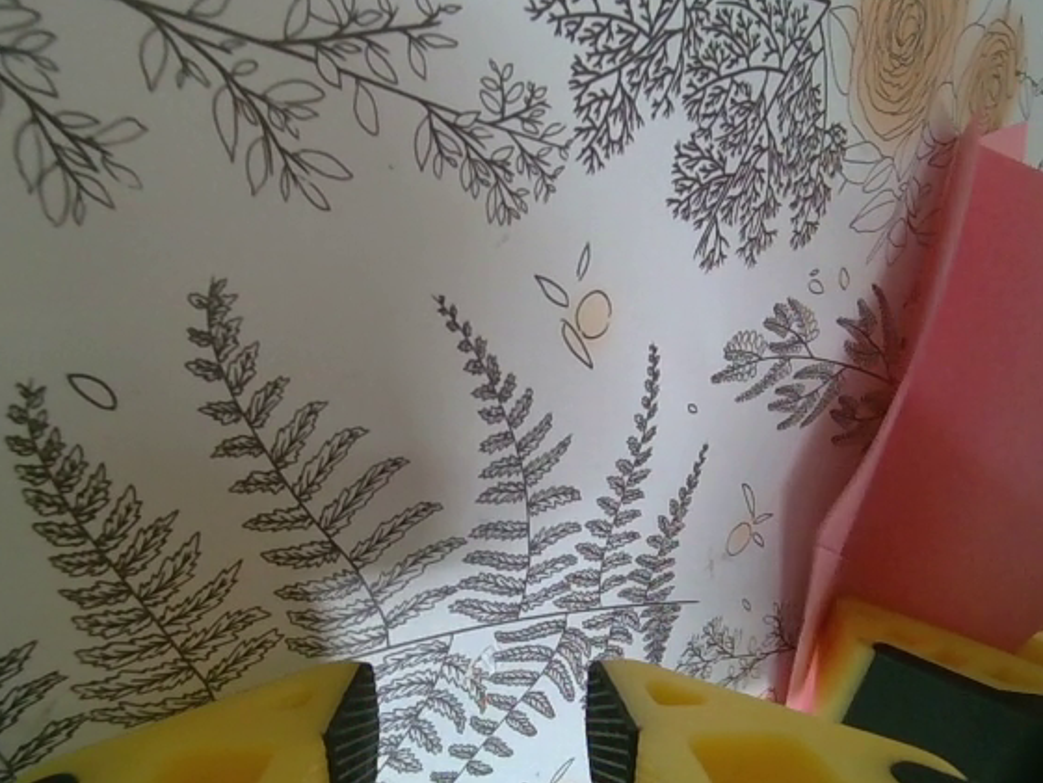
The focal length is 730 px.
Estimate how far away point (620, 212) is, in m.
0.105
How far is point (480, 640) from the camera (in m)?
0.115
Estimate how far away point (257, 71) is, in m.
0.070
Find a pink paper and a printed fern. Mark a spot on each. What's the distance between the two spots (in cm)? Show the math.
Pink paper: pixel (939, 532), depth ≈ 17.4 cm
Printed fern: pixel (354, 610), depth ≈ 9.8 cm
Difference across the image ≈ 13.0 cm
Depth difference = 17.4 - 9.8 = 7.6 cm
Distance = √(difference across the image² + depth difference²) = √(13.0² + 7.6²) = 15.1 cm
